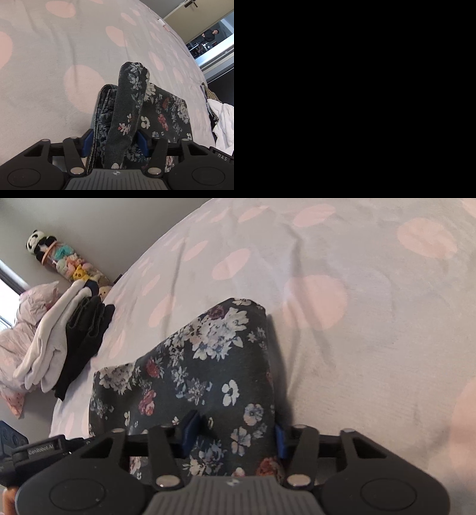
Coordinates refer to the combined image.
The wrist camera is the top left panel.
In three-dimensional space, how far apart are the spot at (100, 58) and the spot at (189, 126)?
21.0 cm.
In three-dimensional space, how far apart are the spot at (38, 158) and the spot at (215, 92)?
213.6 cm.
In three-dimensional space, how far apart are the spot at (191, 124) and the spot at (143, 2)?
178.0 cm.
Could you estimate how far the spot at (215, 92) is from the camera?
154.7 cm.
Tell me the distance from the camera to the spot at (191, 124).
34.1 cm.
